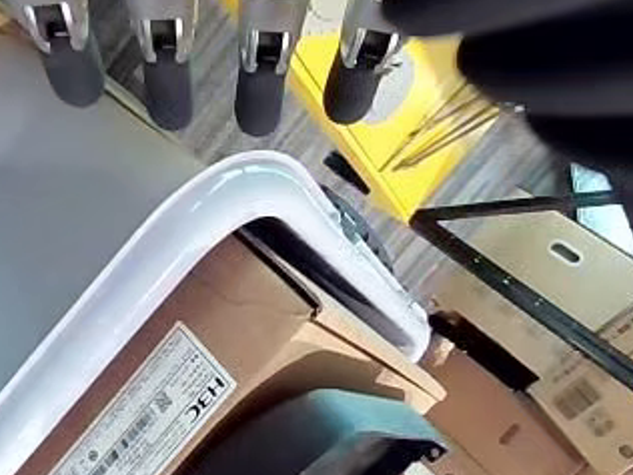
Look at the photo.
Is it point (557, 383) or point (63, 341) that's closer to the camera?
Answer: Going with point (63, 341).
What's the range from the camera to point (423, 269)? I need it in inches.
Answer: About 63.5 inches from the camera.
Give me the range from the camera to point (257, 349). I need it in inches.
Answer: Somewhere near 11.9 inches.
